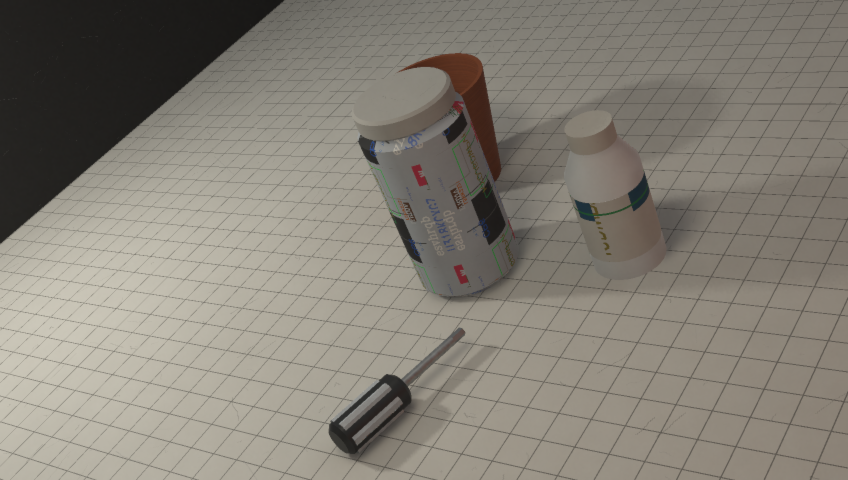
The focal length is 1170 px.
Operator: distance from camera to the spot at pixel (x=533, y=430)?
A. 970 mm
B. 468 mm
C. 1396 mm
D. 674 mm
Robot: D
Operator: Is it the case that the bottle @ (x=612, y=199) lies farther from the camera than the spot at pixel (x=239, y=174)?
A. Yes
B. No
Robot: B
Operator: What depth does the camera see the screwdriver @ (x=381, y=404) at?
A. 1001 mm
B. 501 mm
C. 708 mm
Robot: C
